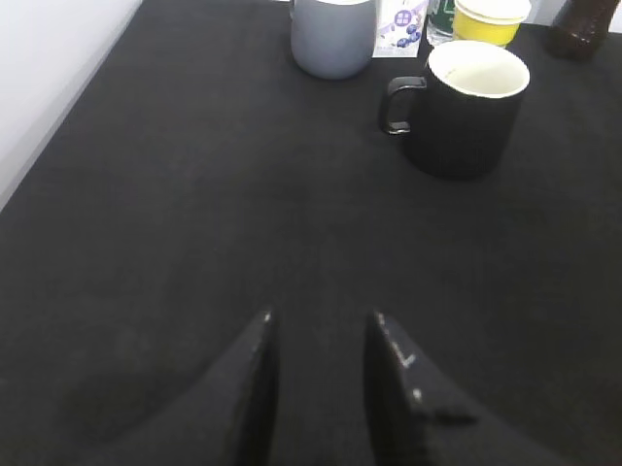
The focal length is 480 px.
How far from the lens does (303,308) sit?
0.319m

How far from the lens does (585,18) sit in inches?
21.07

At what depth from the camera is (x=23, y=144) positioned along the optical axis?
443 mm

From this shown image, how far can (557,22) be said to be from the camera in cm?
56.1

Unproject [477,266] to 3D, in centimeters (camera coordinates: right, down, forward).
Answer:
(12.2, 3.6, 35.1)

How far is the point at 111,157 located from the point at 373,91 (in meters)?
0.266

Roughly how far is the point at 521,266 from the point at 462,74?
0.175 metres

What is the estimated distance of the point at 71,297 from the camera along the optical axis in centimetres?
31.6

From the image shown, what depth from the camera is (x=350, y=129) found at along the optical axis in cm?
45.4

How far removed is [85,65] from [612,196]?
20.69 inches

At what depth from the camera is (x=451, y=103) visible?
0.369m

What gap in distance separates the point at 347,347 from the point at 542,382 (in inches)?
4.71

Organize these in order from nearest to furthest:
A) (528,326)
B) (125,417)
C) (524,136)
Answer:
(125,417) < (528,326) < (524,136)

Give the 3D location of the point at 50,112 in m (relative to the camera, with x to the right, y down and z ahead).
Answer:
(-0.253, -0.102, 0.469)

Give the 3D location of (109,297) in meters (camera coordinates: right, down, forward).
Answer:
(-0.133, 0.053, 0.318)

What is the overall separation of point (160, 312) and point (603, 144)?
1.389ft

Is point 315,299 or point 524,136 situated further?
point 524,136

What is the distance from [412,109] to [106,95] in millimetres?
291

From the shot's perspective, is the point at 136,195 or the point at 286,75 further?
the point at 286,75

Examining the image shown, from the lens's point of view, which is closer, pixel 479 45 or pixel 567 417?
pixel 567 417

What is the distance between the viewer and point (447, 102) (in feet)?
1.218

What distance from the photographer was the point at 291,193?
39.1 cm

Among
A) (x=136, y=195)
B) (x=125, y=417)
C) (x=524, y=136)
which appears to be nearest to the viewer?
(x=125, y=417)
